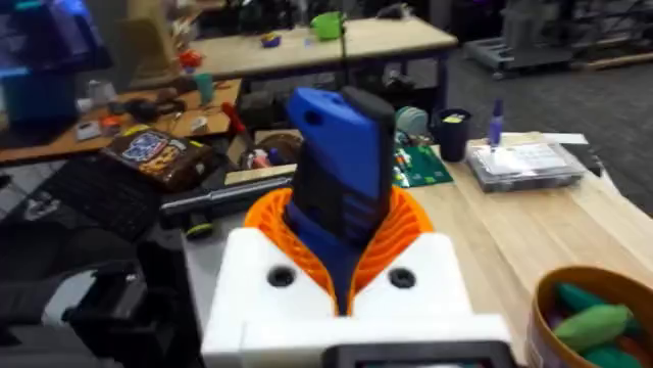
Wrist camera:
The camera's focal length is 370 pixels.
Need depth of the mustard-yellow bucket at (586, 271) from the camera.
Somewhere near 52.0 centimeters.
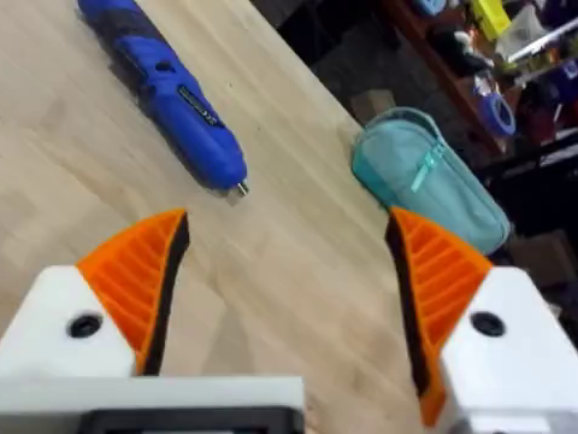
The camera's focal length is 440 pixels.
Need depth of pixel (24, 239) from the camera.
Somewhere near 15.6 centimeters.
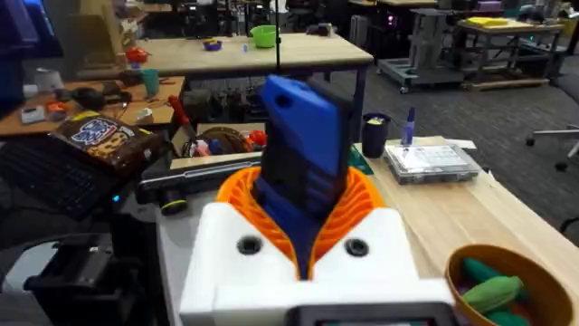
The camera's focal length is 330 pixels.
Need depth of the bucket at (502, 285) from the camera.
Somewhere near 50.5 centimeters.
